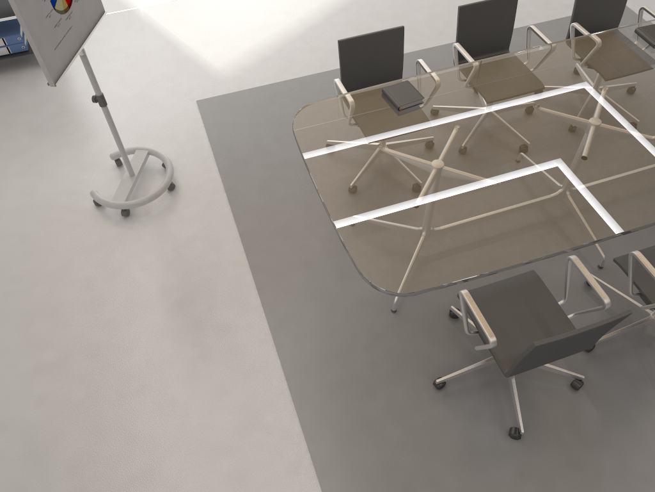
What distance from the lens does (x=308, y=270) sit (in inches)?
130

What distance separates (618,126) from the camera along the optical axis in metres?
2.92

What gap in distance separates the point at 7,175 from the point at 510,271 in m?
3.32

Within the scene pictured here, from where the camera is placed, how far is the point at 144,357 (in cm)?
298

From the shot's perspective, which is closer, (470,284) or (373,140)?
(373,140)

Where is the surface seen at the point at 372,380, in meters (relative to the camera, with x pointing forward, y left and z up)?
(2.86, -0.23, -0.68)

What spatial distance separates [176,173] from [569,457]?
2843mm

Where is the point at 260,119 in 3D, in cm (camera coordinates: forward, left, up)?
(413, 49, 92)

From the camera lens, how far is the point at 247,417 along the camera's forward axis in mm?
2763

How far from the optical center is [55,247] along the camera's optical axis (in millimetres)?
3442

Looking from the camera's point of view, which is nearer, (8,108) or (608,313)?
(608,313)

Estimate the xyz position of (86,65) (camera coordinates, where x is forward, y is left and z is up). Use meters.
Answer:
(3.00, 1.27, 0.95)

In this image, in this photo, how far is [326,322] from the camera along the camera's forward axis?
3.07 meters

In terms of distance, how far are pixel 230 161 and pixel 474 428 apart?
2297 mm

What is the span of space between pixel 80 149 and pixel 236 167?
1.14 metres

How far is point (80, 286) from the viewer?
326 cm

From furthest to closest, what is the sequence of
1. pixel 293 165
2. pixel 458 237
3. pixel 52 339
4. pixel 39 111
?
1. pixel 39 111
2. pixel 293 165
3. pixel 52 339
4. pixel 458 237

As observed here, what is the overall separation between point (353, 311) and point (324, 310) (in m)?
0.16

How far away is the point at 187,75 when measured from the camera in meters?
4.48

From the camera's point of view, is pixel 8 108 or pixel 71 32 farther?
pixel 8 108

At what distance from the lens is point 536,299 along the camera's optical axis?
264cm

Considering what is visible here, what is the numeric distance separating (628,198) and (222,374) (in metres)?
2.13

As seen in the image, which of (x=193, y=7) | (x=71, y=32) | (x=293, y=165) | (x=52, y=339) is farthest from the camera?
(x=193, y=7)
